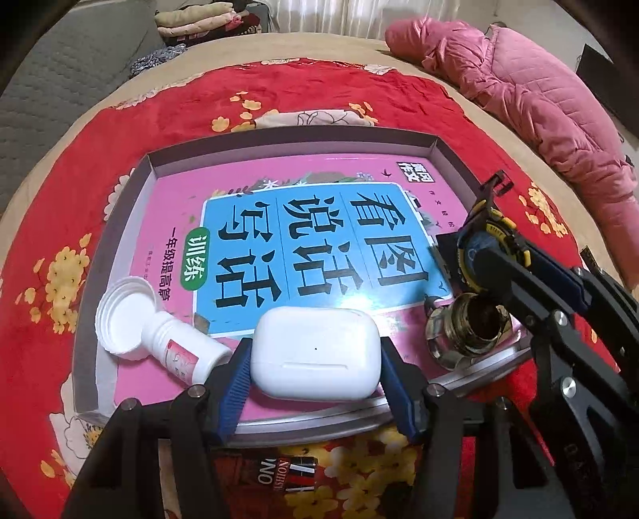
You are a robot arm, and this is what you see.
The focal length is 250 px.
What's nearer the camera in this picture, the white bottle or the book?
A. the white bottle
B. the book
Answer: A
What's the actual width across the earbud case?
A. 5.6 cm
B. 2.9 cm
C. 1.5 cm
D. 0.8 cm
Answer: A
